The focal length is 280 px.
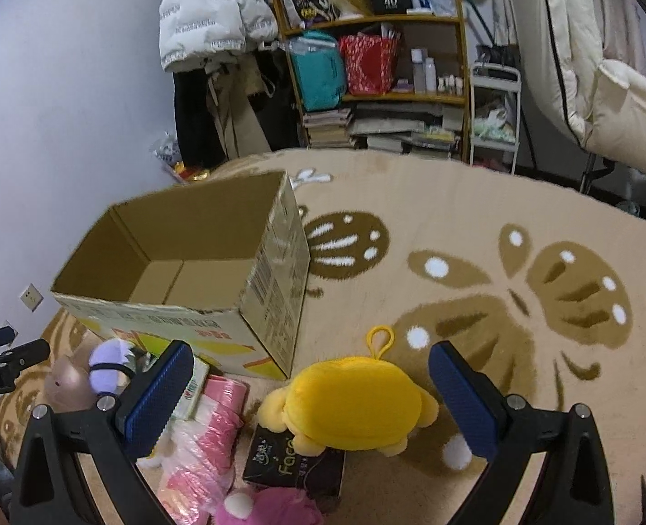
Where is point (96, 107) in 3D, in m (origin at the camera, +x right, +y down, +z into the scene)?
(-0.907, -0.633, 0.716)

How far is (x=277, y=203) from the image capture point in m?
0.196

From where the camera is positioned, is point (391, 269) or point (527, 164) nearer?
point (391, 269)

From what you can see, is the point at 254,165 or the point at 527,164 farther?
the point at 527,164

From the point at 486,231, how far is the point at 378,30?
0.920m

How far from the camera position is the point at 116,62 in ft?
2.297

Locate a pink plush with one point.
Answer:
(267, 523)

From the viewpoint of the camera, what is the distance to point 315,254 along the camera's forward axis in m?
0.313

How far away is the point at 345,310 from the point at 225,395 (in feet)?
0.427

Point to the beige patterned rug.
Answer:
[494, 369]

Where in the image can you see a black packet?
(299, 464)

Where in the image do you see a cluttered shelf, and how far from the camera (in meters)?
(380, 66), 0.823 meters

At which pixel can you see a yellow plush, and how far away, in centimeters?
(353, 408), 14.3 centimeters

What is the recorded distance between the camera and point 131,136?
35.79 inches

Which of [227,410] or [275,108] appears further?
[275,108]

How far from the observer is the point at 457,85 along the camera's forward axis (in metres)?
0.807

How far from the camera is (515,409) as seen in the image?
5.8 cm

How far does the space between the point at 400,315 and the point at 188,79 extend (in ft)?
3.660

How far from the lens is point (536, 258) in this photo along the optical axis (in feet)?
0.823

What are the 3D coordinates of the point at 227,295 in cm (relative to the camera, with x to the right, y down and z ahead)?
(-10.2, 3.5, 28.4)

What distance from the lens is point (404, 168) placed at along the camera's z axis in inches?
17.05

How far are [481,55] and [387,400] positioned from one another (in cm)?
105.5
